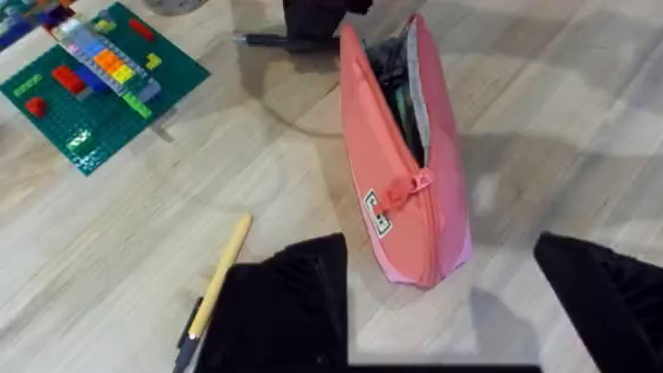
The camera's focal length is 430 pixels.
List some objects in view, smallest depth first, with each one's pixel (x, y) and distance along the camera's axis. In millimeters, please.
pink pencil case: [414, 226]; 300 mm
colorful lego brick: [131, 99]; 375 mm
colorful lego brick: [124, 73]; 383 mm
colorful lego brick: [104, 59]; 386 mm
colorful lego brick: [153, 88]; 388 mm
colorful lego brick: [95, 47]; 389 mm
colorful lego brick: [78, 144]; 412 mm
colorful lego brick: [63, 74]; 428 mm
colorful lego brick: [36, 106]; 428 mm
colorful lego brick: [87, 75]; 429 mm
black pen: [251, 39]; 455 mm
colorful lego brick: [138, 27]; 467 mm
colorful lego brick: [104, 26]; 471 mm

